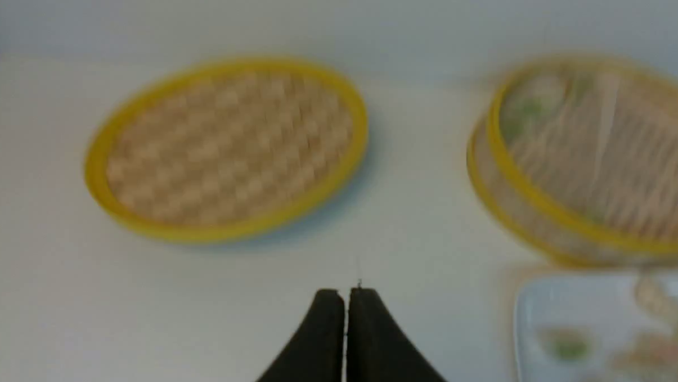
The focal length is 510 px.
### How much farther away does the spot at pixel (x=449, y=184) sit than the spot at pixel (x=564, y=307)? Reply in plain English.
About 9.7 cm further away.

